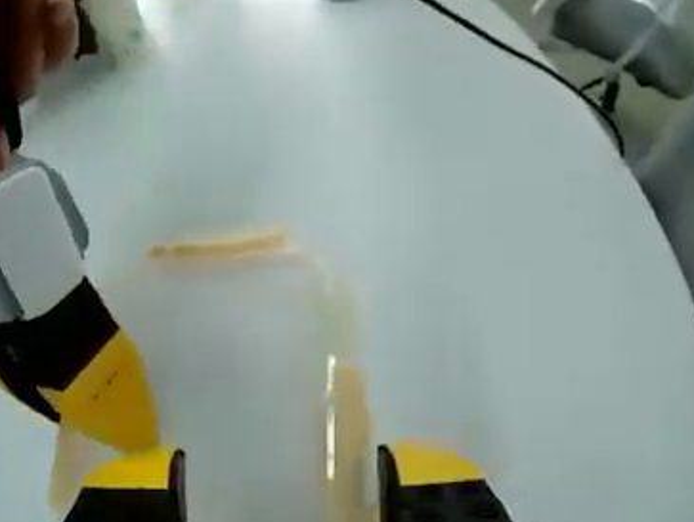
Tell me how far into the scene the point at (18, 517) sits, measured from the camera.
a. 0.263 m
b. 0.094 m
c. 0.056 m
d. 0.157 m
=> d.
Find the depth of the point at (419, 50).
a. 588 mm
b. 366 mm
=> b.
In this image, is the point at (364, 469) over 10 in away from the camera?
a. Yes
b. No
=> b.
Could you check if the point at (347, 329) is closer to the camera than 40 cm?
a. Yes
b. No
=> a.
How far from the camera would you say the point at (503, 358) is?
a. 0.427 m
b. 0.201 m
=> b.
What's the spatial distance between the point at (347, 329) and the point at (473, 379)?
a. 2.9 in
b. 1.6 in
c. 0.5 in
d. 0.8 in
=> a.
